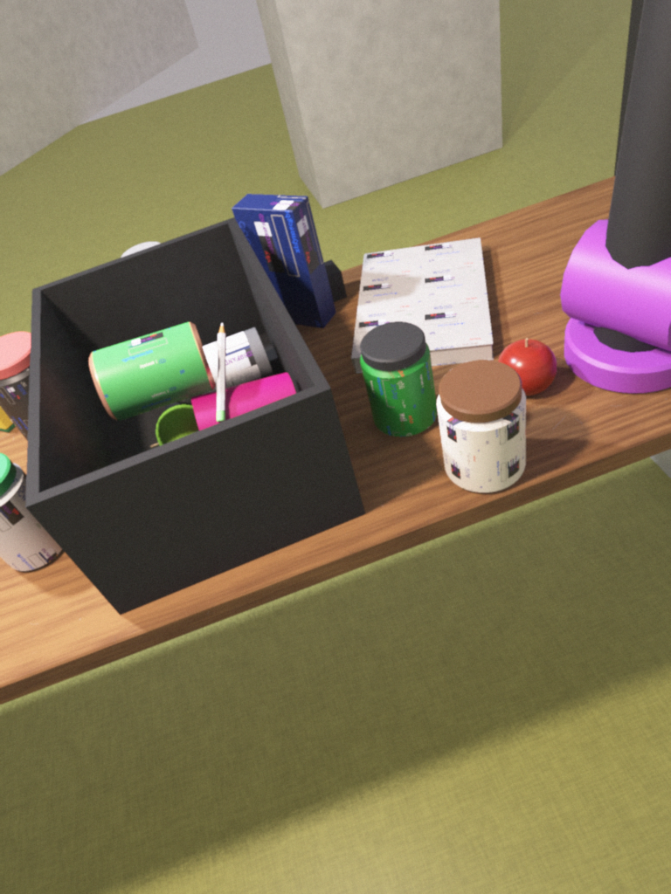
Query: I'm wondering how far the can at (151, 371) is from the jar at (482, 425). Answer in inches.
Result: 12.6
Query: Identify whichever of the box at (288, 253) and the jar at (482, 425) lies farther from the camera.
Result: box
Query: How far from the camera would you say the can at (151, 371) is? Answer in inches.
Result: 24.7
